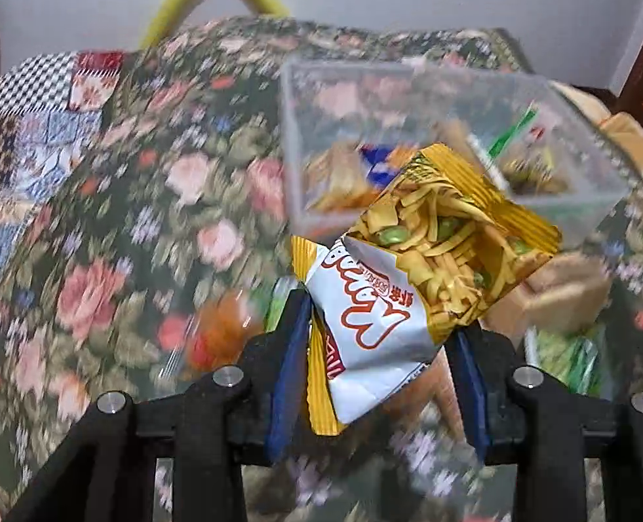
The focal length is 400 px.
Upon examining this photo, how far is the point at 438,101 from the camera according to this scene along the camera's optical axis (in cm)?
33.2

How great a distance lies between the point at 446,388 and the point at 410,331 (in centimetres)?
13.2

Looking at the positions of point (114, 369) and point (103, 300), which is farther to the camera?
point (103, 300)

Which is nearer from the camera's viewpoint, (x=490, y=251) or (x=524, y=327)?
(x=490, y=251)

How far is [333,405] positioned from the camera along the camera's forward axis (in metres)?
0.101

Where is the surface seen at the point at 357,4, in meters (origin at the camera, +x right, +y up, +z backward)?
(0.107, 0.928, -1.245)

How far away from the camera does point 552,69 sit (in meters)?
1.623

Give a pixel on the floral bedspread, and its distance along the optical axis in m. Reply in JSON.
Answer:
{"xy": [118, 234], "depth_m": 0.274}

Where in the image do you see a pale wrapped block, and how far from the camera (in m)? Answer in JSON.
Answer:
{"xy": [564, 299], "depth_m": 0.197}

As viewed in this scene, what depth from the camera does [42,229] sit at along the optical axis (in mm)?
323

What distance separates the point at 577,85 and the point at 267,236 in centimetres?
223.2

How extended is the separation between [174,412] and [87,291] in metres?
0.227

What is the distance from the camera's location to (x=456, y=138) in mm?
310

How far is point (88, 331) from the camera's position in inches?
9.49

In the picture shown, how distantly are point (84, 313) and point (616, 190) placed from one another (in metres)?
0.403

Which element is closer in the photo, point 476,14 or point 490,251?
point 490,251

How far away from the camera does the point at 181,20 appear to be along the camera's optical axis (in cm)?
115.7

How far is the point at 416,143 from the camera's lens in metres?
0.354

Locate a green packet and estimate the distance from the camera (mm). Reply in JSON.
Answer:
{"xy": [570, 352], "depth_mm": 201}

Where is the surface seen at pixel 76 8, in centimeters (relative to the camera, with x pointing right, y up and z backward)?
(-90.4, 81.0, -100.3)
